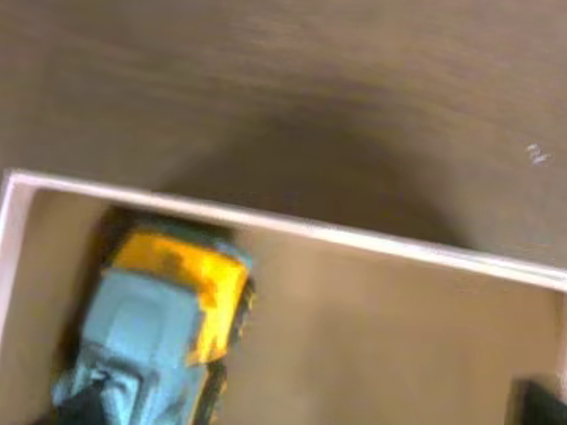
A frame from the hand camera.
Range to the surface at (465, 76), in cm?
It's about 25.8 centimetres away.
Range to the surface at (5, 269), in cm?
It's about 16.8 centimetres away.
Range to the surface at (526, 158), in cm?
It's about 25.2 centimetres away.
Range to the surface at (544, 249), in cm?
It's about 24.8 centimetres away.
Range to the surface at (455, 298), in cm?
It's about 24.8 centimetres away.
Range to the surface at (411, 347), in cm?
It's about 24.8 centimetres away.
